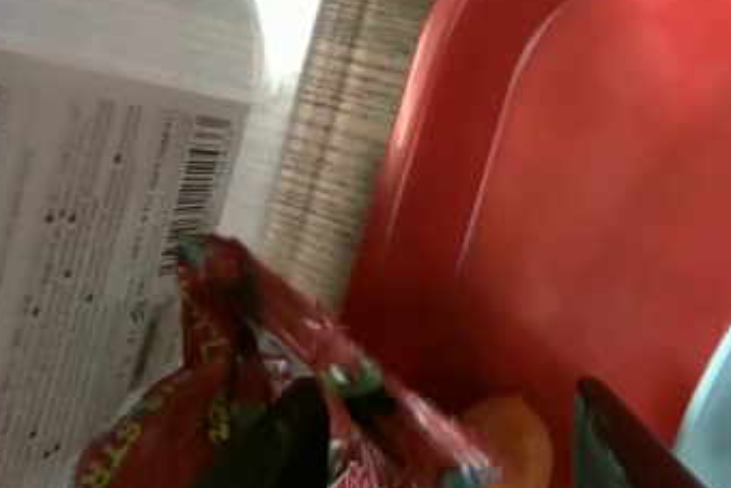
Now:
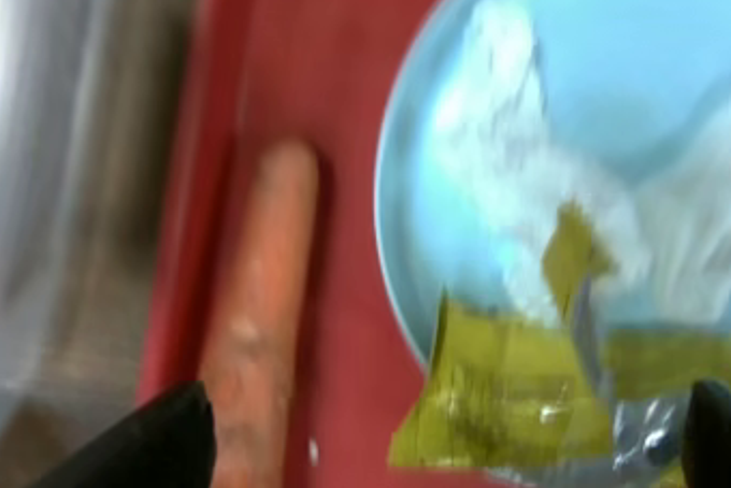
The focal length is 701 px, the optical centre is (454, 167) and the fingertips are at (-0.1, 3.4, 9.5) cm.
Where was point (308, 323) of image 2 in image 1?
out of view
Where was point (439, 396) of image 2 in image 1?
out of view
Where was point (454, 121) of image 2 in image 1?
out of view
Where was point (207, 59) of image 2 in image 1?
[386, 235]
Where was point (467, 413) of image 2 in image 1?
out of view
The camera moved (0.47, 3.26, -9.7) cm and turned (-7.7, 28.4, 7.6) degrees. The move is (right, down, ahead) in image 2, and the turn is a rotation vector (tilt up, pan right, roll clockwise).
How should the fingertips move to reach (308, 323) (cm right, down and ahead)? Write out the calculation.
Match in image 1: out of view, so can't triangulate
Estimated depth ≈ 22.1 cm
Right of the camera = (x − centre x) × depth / focal length = (308 − 454) × 22.1 / 701 = -4.6 cm
Down from the camera = (y − centre y) × depth / focal length = (323 − 167) × 22.1 / 701 = 4.9 cm
From the fingertips = (right, down, depth) − fingertips = (-4.6, 4.9, 22.1) − (-0.1, 3.4, 9.5) = (-4.5, 1.5, 12.6) cm
Between the fingers? no
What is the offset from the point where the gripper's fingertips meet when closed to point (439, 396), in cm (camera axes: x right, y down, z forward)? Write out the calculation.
Match in image 1: out of view, so can't triangulate
Estimated depth ≈ 19.5 cm
Right of the camera = (x − centre x) × depth / focal length = (439 − 454) × 19.5 / 701 = -0.4 cm
Down from the camera = (y − centre y) × depth / focal length = (396 − 167) × 19.5 / 701 = 6.4 cm
From the fingertips = (right, down, depth) − fingertips = (-0.4, 6.4, 19.5) − (-0.1, 3.4, 9.5) = (-0.3, 3.0, 10.0) cm
Between the fingers? no
